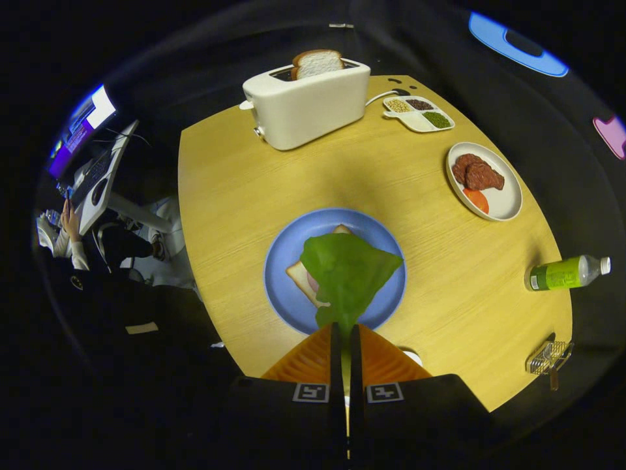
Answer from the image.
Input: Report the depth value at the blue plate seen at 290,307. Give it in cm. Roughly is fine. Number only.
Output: 29
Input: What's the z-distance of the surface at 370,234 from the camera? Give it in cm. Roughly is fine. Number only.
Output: 30
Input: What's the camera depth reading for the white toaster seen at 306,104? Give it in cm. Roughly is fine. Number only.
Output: 28
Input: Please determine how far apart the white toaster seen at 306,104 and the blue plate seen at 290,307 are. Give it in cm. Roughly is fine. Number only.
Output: 36
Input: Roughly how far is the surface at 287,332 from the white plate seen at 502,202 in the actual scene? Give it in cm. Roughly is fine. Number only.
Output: 50
